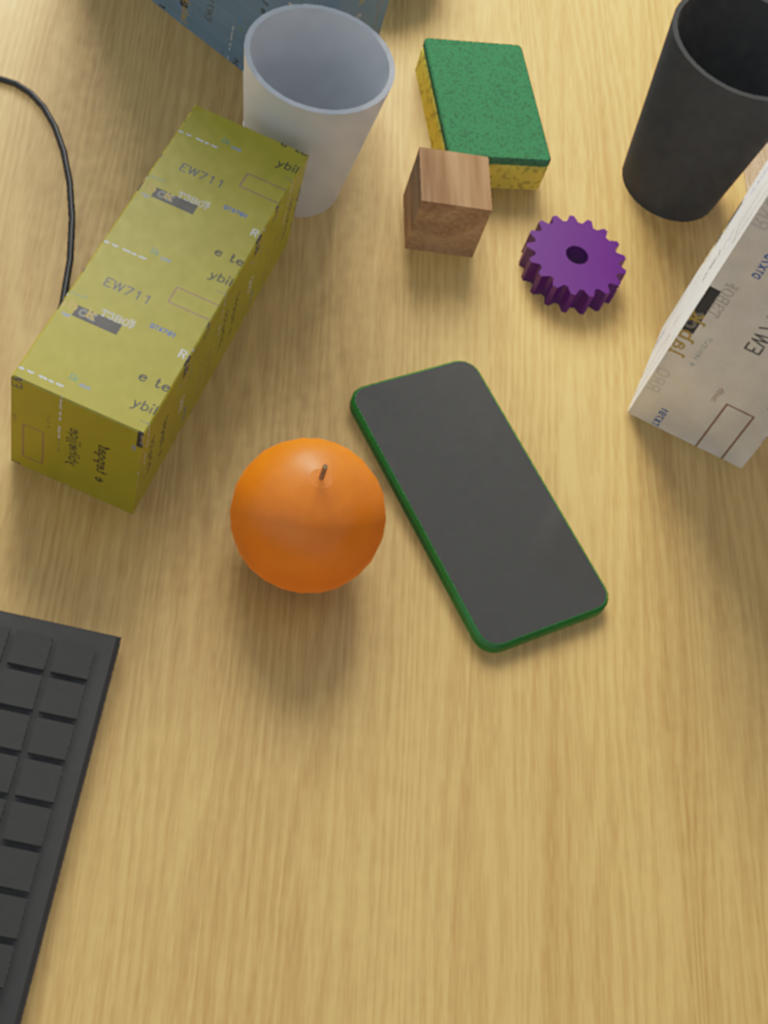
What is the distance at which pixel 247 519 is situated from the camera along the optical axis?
0.650 m

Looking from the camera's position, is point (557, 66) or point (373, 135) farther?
point (557, 66)

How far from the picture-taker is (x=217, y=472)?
0.715 meters

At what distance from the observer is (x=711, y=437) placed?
2.562ft

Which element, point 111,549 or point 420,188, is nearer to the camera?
point 111,549

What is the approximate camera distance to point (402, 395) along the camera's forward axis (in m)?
0.755

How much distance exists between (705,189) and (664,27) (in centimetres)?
18.2

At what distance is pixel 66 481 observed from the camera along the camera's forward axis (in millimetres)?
689

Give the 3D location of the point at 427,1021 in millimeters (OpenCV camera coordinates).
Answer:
(18, 213, 602)

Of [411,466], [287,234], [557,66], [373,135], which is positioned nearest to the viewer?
[411,466]

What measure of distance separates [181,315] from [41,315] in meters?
0.108

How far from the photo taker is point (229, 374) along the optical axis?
74.7 centimetres

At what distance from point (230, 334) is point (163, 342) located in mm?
88

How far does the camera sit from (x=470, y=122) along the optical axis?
84.4 cm

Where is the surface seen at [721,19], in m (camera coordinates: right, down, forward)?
(0.196, -0.285, 0.834)

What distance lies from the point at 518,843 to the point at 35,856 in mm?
213

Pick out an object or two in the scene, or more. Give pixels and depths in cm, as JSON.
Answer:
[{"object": "phone", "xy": [478, 505], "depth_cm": 73.0}, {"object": "sponge", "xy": [484, 108], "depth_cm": 85.2}]

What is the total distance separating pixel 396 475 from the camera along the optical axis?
72.8cm
